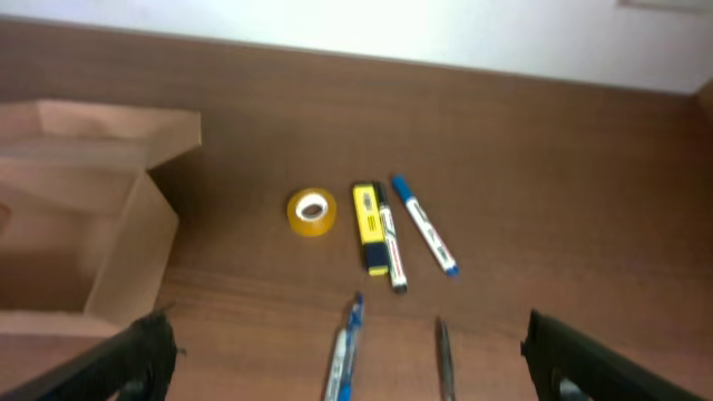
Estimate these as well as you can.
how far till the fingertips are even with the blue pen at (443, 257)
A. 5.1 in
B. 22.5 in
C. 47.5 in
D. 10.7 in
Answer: D
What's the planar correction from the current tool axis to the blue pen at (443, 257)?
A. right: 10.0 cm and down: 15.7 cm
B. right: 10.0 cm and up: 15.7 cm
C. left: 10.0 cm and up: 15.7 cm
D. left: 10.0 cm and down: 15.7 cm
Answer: A
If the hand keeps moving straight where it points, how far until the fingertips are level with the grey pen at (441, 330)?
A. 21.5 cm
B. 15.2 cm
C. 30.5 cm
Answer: A
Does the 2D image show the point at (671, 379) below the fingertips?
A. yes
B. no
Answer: A
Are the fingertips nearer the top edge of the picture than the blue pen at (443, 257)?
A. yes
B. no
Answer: B
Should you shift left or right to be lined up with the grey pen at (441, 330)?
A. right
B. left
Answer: A
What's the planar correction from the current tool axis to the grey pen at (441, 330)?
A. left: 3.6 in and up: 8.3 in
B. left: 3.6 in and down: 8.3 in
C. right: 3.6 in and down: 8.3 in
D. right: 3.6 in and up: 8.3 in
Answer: C
